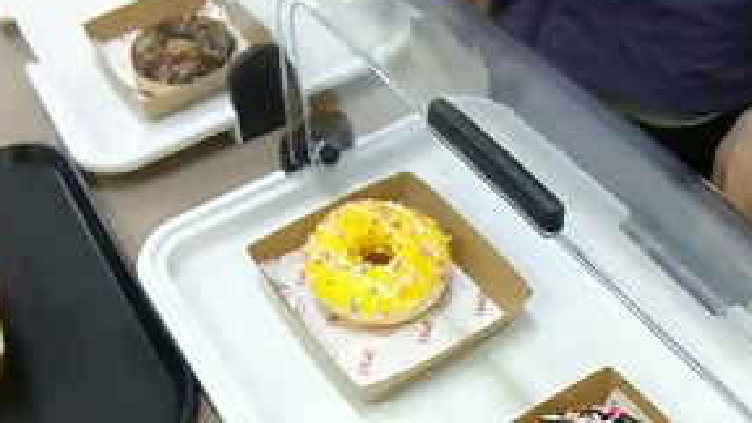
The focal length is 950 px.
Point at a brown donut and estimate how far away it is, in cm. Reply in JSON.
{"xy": [176, 50], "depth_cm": 77.8}
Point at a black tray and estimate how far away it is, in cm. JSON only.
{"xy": [90, 403], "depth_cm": 56.8}
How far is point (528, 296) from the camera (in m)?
0.574
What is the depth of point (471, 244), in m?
0.610
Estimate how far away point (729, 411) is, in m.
0.531
